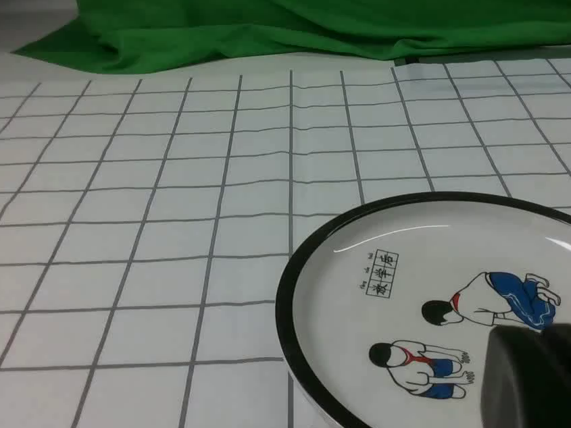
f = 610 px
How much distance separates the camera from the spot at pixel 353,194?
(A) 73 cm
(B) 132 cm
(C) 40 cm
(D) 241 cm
(C)
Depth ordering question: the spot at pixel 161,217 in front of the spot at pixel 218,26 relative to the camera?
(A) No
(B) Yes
(B)
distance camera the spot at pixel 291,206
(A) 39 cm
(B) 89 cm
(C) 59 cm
(A)
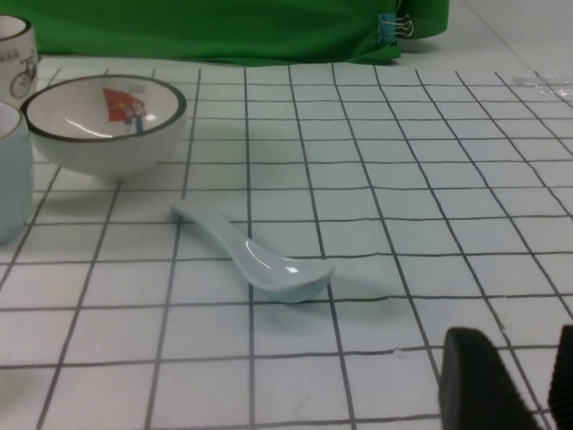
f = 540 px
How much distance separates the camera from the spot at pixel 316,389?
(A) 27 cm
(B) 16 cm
(A)
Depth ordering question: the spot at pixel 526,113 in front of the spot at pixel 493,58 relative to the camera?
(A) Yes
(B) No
(A)
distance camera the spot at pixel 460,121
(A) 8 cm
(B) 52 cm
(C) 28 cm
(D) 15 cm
(B)
